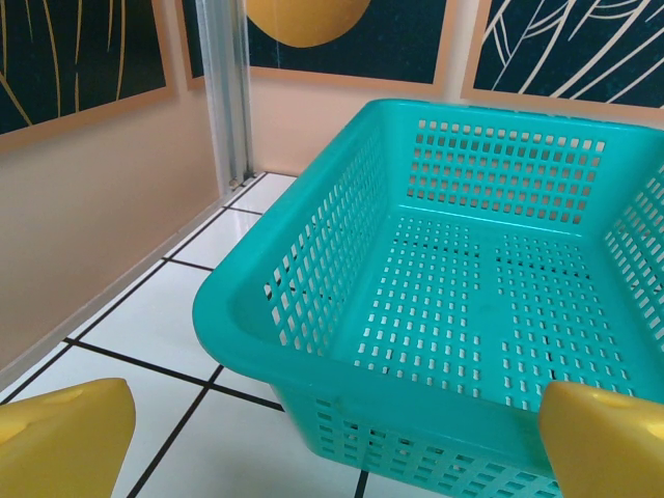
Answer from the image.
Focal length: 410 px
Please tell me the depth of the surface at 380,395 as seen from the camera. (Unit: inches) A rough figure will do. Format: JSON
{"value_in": 4}
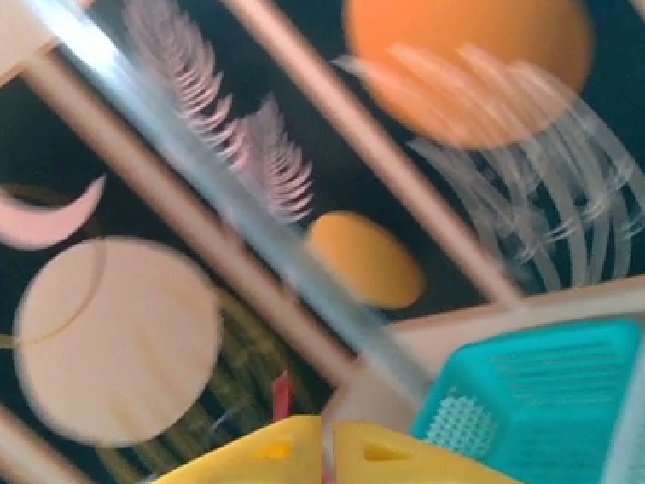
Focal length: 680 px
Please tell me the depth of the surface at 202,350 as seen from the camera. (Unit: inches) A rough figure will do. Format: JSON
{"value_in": 35}
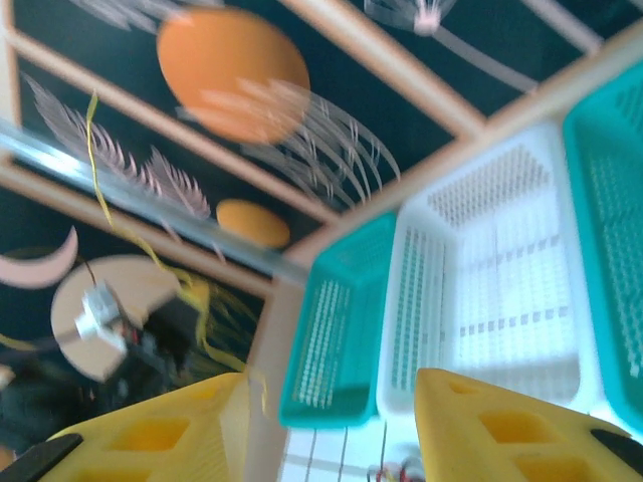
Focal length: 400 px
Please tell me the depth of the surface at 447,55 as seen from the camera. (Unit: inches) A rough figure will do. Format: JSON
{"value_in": 19}
